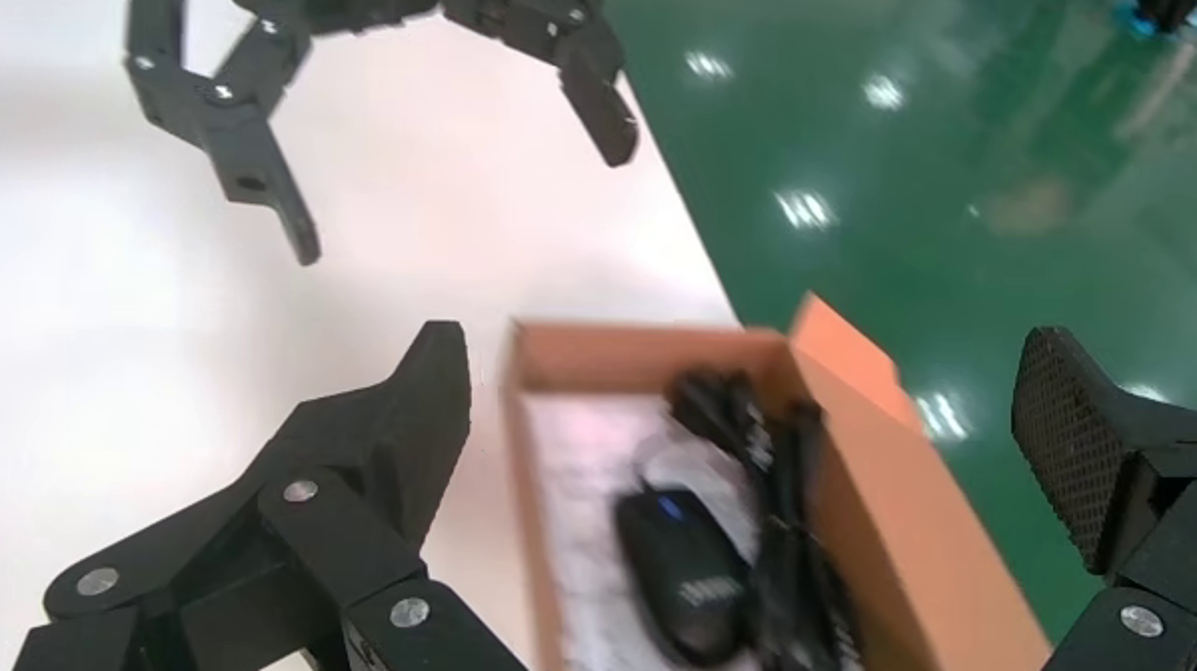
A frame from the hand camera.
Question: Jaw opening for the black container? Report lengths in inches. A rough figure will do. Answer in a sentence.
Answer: The camera can't see the black container from here.

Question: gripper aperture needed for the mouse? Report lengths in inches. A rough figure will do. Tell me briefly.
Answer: 2 inches

